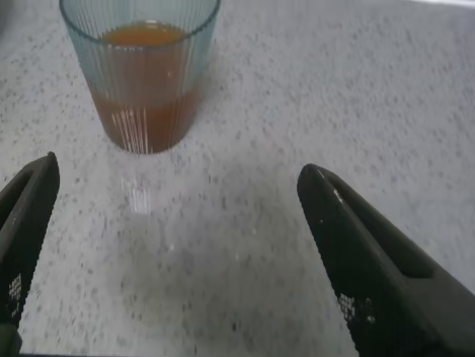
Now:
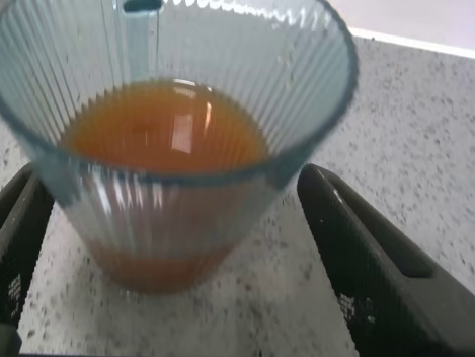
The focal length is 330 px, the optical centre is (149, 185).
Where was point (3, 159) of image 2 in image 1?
[40, 89]
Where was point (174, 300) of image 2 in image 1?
[159, 156]
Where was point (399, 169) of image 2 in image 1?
[301, 73]
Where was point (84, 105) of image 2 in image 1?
[98, 38]
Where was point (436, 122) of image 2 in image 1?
[329, 40]
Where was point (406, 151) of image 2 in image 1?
[307, 61]
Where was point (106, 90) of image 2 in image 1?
[109, 29]
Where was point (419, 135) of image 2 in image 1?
[317, 50]
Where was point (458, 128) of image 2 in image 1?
[343, 43]
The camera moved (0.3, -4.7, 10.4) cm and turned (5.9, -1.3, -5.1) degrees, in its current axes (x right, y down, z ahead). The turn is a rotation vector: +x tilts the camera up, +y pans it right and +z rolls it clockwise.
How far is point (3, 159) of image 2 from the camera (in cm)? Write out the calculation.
In image 1: (40, 89)
Lens distortion: small
Corrected for the turn = (40, 89) rotated by (-5.9, 1.3, 5.1) degrees = (58, 117)
Parallax in x = 58 - 3 = 55 px
Pixels from centre = 58 - 149 = -91 px
Depth = (focal length * move right - pixels from centre * move ahead) / parallax = (330 * 0.3 - (-91) * 10.4) / 55 = (99 - (-946.4)) / 55 = 1045.4 / 55 = 19.0 cm
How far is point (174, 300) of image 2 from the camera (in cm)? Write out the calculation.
In image 1: (159, 156)
Lens distortion: small
Corrected for the turn = (159, 156) rotated by (-5.9, 1.3, 5.1) degrees = (167, 191)
Parallax in y = 191 - 300 = -109 px
Pixels from centre = 191 - 185 = 6 px
Depth = (focal length * move down - pixels from centre * move ahead) / parallax = (330 * (-4.7) - 6 * 10.4) / (-109) = (-1551 - 62.4) / (-109) = -1613.4 / (-109) = 14.8 cm
